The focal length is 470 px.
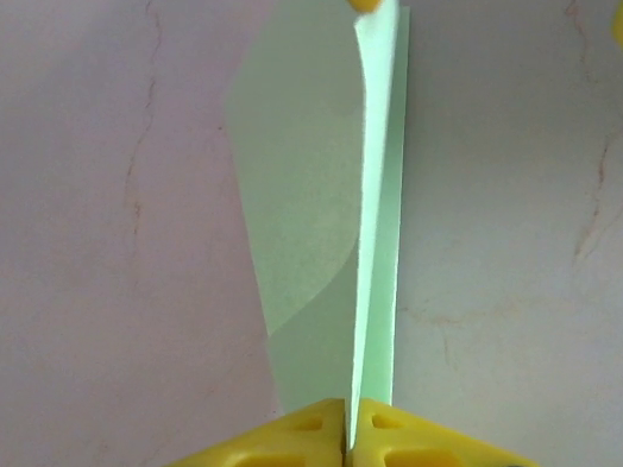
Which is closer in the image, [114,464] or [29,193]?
[114,464]

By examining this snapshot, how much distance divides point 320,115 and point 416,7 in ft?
0.187

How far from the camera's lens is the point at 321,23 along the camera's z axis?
17.7 centimetres

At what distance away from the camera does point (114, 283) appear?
6.70 inches

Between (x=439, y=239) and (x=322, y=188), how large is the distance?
3.9 centimetres

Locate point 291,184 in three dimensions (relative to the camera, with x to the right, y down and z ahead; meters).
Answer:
(-0.006, -0.016, 0.151)

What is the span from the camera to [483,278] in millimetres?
120

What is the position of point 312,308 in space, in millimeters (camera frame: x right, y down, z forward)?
(0, 21, 129)

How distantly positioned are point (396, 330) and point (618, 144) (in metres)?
0.078

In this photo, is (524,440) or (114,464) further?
(114,464)

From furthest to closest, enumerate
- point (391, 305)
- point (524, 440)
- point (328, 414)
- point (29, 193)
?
point (29, 193) → point (391, 305) → point (524, 440) → point (328, 414)

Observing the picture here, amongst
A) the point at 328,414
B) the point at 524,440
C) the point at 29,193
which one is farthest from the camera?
the point at 29,193

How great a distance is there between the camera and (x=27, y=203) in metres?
0.210

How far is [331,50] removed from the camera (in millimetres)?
167

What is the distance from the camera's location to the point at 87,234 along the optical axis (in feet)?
0.612

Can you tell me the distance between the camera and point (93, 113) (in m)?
0.220

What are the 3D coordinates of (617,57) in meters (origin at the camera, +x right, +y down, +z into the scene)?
(0.089, -0.051, 0.131)

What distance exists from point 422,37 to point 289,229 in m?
0.084

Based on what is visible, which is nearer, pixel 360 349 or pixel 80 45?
pixel 360 349

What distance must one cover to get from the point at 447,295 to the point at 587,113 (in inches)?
2.59

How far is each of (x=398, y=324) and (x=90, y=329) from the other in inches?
4.28

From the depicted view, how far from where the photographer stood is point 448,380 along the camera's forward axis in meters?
0.113

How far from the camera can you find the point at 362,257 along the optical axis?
0.127 meters
